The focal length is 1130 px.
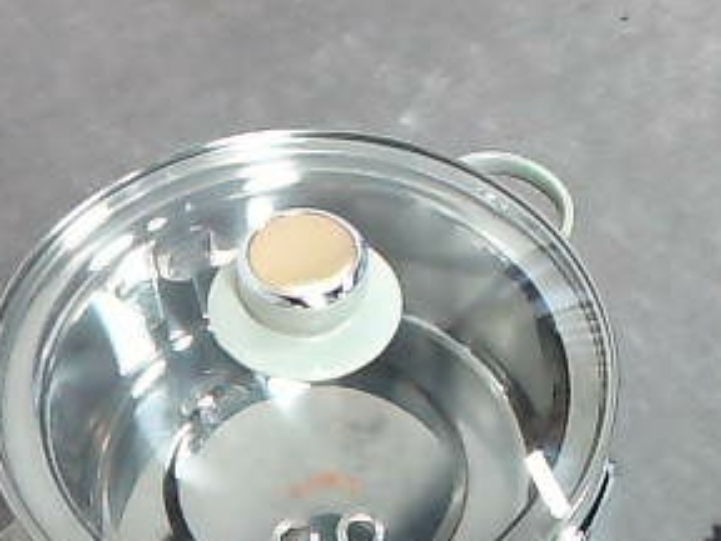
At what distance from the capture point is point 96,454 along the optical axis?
1.590 feet

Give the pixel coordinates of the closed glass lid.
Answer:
[301, 351]

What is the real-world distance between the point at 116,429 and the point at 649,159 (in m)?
0.379

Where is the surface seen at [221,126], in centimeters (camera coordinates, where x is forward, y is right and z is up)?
(72.5, -8.6, 8.9)

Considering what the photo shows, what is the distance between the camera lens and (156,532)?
510 millimetres

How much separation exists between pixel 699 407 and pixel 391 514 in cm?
18.0

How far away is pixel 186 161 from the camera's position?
0.501 m

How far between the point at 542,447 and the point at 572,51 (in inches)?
15.17

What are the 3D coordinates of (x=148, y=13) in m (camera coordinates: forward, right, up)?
(0.797, -0.142, 0.173)

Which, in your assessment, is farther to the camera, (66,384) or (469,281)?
(469,281)

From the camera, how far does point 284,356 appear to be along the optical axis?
0.398 meters

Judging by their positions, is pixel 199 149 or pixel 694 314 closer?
pixel 199 149

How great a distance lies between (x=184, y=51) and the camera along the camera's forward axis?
0.771m

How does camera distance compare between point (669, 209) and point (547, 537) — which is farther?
point (669, 209)

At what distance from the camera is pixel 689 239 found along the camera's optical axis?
663 mm

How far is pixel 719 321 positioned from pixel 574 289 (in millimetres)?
193

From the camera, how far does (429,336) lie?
550mm

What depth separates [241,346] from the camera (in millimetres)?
403
